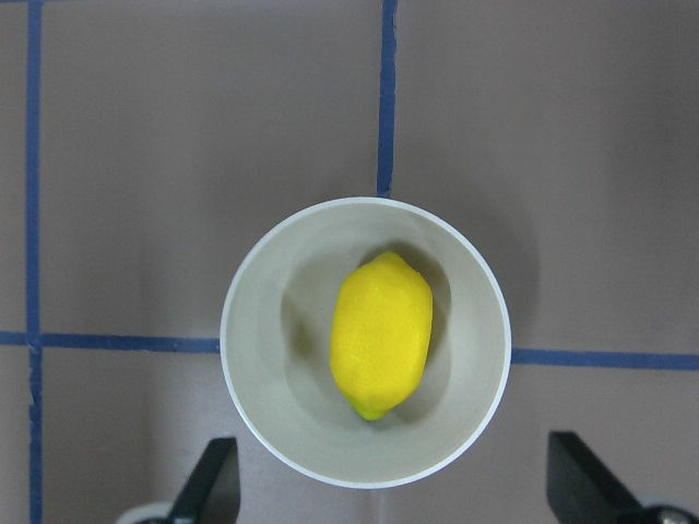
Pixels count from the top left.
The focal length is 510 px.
What's the distance to point [288, 457] from the camera position? Give it in m. Roughly is fine. Leave out the unit.
0.27
Is point [364, 475] more in the foreground than point [579, 345]? True or false?
true
What is the depth value of point [199, 231]? Give it in m. Roughly is fine. Leave out the unit.
0.34
What is the distance between the camera and point [634, 346]? Give it in m. Roughly is fine. Leave out the unit.
0.32
camera to point [566, 404] distance pls
Give it in m. Roughly is fine. Leave out the unit.
0.32
